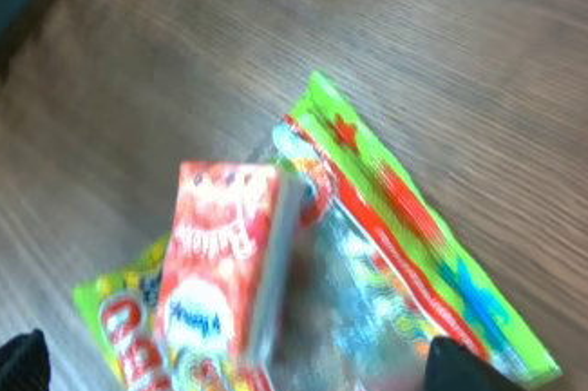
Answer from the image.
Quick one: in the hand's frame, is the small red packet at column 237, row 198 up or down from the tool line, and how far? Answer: down 3.8 centimetres
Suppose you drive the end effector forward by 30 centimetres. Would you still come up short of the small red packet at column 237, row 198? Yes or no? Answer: no
